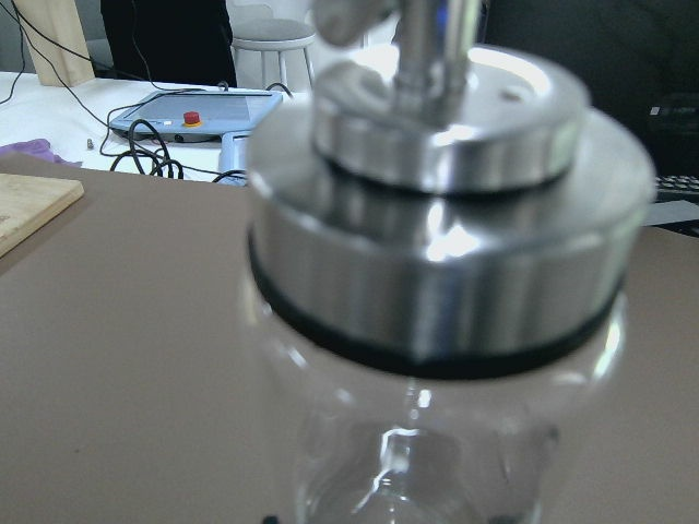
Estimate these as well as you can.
### How far is point <235, 419> from me, looking through this camera?
Around 31.4 centimetres

### When you look at this picture and think about how far things are from the camera, which would you say is nearer, point <31, 493> or point <120, 273>?
Point <31, 493>

### camera to point <334, 225> distance pls
Around 31.9 centimetres

### distance camera point <626, 127>
Around 51.0 centimetres

### How far away does point <150, 477> sit from the point where this was shot?
Around 28.2 centimetres

### what is distance of point <601, 442> to the camera
Around 30.3 centimetres

